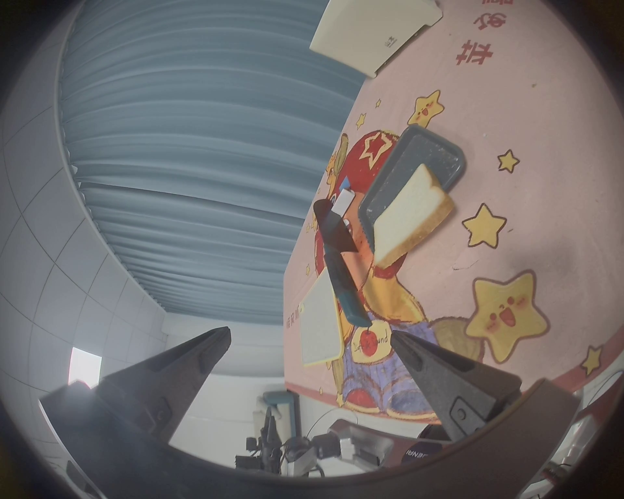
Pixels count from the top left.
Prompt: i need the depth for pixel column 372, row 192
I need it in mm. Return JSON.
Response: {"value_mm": 240}

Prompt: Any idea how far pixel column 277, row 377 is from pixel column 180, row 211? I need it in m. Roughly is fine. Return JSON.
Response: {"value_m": 3.21}

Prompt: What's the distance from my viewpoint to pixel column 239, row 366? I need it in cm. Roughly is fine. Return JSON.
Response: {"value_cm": 280}

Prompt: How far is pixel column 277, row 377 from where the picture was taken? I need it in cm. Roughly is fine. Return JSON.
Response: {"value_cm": 271}

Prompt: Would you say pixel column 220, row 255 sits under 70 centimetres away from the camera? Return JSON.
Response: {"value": false}

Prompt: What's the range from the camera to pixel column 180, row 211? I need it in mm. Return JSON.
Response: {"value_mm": 1087}

